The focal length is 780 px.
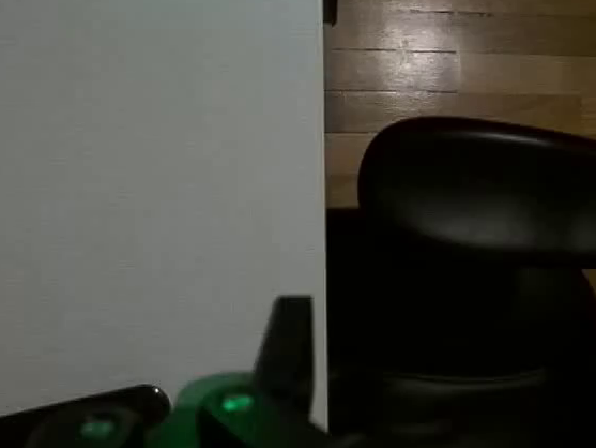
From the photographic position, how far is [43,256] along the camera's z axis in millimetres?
446

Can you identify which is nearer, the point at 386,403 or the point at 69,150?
the point at 69,150

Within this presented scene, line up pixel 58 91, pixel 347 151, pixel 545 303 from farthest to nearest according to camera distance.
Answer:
pixel 347 151 > pixel 545 303 > pixel 58 91

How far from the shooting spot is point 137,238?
0.453m

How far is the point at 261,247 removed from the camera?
0.462 meters

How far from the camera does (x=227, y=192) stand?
458mm

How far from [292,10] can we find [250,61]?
0.039 m

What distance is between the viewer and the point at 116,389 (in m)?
0.455

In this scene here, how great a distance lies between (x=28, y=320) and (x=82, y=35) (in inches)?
6.25

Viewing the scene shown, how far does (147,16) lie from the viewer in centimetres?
44.8

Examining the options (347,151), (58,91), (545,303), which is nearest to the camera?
(58,91)

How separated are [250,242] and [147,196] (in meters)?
0.064

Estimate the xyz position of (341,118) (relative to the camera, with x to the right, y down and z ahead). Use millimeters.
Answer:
(70, -165, 1235)

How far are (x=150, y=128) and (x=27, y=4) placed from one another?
89 millimetres

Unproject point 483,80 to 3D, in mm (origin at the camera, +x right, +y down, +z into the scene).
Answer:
(302, -232, 1261)

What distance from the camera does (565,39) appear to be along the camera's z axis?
4.188ft

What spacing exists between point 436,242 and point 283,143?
0.152 m

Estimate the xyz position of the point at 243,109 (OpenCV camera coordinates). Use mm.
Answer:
(-30, -65, 457)

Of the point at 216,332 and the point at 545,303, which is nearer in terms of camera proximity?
the point at 216,332

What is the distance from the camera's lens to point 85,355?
0.452 metres

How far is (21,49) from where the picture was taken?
17.32 inches

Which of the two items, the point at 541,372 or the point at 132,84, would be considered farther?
the point at 541,372

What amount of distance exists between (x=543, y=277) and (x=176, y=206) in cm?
45.5
